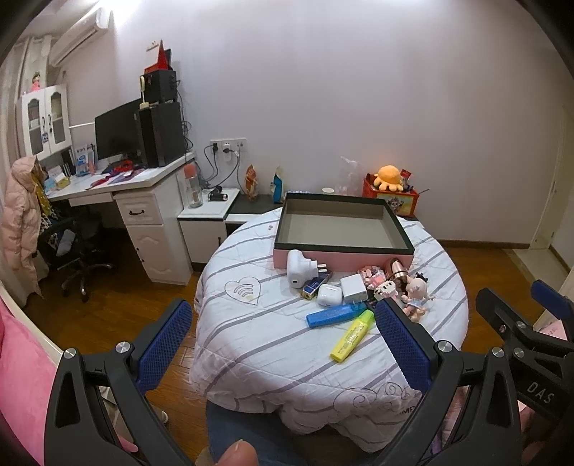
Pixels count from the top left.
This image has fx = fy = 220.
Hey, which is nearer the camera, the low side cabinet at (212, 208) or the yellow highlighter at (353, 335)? the yellow highlighter
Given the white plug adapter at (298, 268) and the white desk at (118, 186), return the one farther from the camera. the white desk
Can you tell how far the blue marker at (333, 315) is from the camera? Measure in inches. around 12.7 inches
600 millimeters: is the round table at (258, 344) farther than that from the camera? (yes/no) no
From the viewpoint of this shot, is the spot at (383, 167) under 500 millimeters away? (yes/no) no
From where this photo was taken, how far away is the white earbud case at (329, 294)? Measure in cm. around 35.4 centimeters
